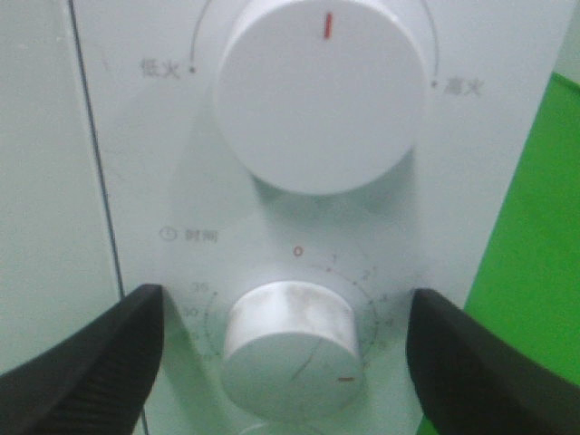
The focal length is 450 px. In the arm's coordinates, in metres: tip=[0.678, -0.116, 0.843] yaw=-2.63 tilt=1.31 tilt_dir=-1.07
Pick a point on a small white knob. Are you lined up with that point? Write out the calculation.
Small white knob: pixel (290, 349)
Spot straight below the gripper: (290, 318)
Offset right in the picture ≈ -0.001 m
Offset up in the picture ≈ -0.011 m
Picture right, in the arm's axes = (cos(yaw), sin(yaw)) = (cos(-2.63), sin(-2.63)) = (-0.872, -0.490)
Picture up, in the arm's axes = (-sin(yaw), cos(yaw)) = (0.490, -0.872)
Move = offset right · picture right + offset up · picture up = -0.001 · (-0.872, -0.490) + (-0.011) · (0.490, -0.872) = (-0.005, 0.010) m
Goal = tip + move = (0.678, -0.116) + (-0.005, 0.010) = (0.673, -0.106) m
Distance to move = √((-0.005)² + 0.010²) = 0.011 m
Lined up (within 0.02 m)? 0.011 < 0.02, so yes
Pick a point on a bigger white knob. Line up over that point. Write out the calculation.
Bigger white knob: pixel (322, 90)
Spot straight below the gripper: (290, 318)
Offset right in the picture ≈ -0.001 m
Offset up in the picture ≈ -0.005 m, after correcting for the viewing angle (in raw pixels, the point is above the landing spot)
Picture right, in the arm's axes = (cos(yaw), sin(yaw)) = (cos(-2.63), sin(-2.63)) = (-0.872, -0.490)
Picture up, in the arm's axes = (-sin(yaw), cos(yaw)) = (0.490, -0.872)
Move = offset right · picture right + offset up · picture up = -0.001 · (-0.872, -0.490) + (-0.005) · (0.490, -0.872) = (-0.002, 0.005) m
Goal = tip + move = (0.678, -0.116) + (-0.002, 0.005) = (0.676, -0.111) m
Distance to move = √((-0.002)² + 0.005²) = 0.005 m
Already lined up (within 0.02 m)? 0.005 < 0.02, so yes
